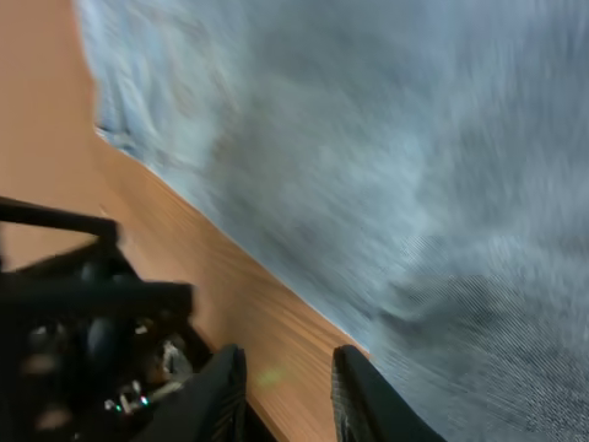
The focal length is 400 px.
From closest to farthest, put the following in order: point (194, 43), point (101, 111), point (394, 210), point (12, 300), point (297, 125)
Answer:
point (12, 300), point (394, 210), point (297, 125), point (194, 43), point (101, 111)

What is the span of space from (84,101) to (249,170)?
23.66 inches

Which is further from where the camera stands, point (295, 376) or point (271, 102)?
point (295, 376)

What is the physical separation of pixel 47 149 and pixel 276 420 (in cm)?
68.2

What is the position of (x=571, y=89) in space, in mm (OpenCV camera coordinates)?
(83, -40, 120)

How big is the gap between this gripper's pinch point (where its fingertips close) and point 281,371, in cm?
24.3

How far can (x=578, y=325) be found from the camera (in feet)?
0.443

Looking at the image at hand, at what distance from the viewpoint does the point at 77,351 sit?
5.67 inches

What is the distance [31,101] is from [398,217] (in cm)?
76.8

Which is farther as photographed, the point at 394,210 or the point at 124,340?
the point at 394,210

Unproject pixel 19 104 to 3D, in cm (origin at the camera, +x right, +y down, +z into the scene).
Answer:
(-49.3, -20.7, 69.5)

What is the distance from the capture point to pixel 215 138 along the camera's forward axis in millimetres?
306

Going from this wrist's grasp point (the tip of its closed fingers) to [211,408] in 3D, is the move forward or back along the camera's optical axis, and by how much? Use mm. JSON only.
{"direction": "back", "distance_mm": 26}

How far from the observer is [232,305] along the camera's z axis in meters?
0.374

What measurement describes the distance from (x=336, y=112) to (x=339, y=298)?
0.108 metres

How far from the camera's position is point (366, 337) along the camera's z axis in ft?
0.745

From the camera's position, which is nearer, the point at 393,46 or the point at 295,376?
the point at 393,46

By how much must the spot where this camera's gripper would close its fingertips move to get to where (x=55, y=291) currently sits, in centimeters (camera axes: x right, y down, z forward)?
(-7.3, -1.2, 2.8)

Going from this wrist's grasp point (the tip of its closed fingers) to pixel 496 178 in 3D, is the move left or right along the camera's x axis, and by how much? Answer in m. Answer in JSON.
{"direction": "right", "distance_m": 0.075}

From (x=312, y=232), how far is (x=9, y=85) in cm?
71.0

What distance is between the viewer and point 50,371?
5.25 inches

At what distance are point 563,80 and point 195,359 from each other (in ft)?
1.430

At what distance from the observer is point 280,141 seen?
0.248 m

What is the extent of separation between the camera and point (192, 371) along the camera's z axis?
1.481 feet

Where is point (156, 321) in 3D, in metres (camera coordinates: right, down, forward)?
(-0.055, 0.040, 0.156)

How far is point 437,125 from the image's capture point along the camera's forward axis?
0.522 ft

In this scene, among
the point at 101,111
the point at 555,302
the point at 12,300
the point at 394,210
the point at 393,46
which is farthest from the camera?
the point at 101,111
